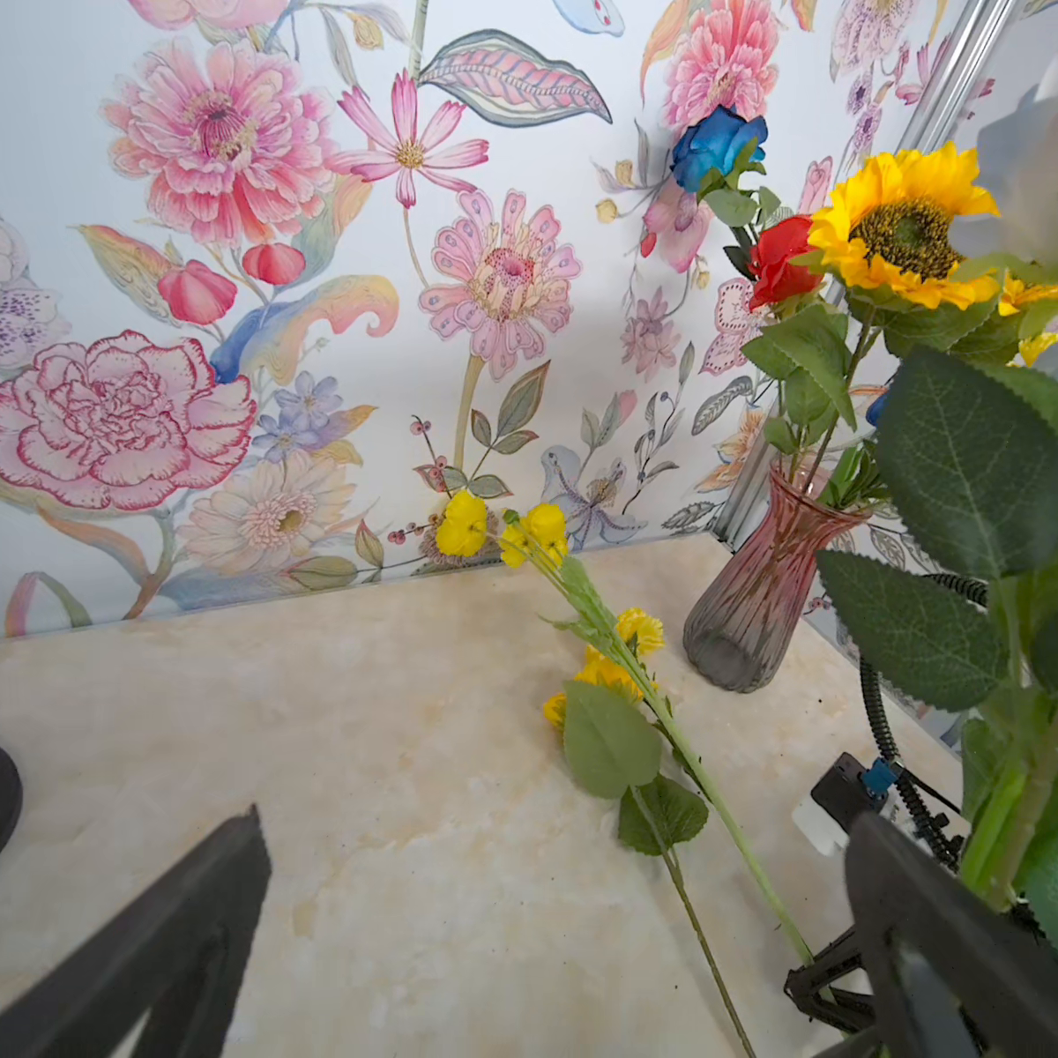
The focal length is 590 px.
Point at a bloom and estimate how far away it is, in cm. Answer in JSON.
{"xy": [116, 424], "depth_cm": 41.3}
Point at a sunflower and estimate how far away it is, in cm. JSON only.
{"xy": [880, 229], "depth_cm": 29.3}
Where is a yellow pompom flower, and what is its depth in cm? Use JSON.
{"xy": [463, 531], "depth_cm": 62.4}
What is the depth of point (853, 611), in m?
0.174
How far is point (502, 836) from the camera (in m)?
0.423
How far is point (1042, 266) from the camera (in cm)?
17.5
